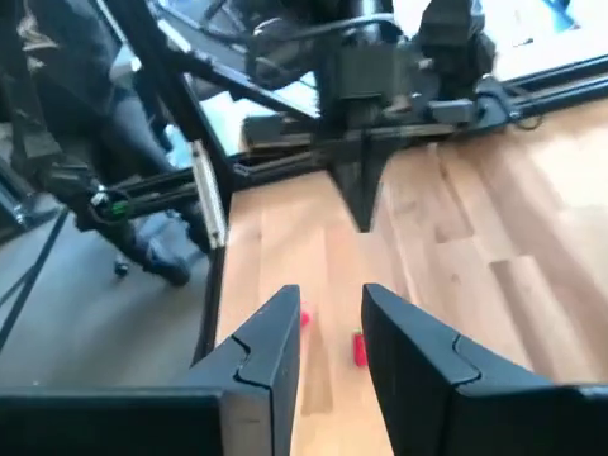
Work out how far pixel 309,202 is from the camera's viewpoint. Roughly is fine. 58 centimeters
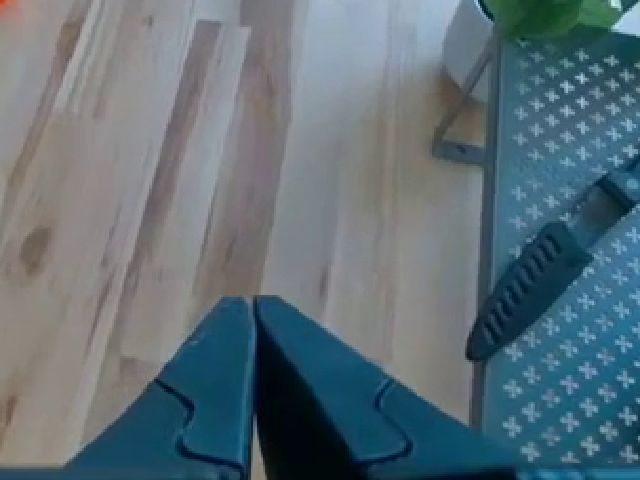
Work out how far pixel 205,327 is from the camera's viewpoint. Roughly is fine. 9 centimeters
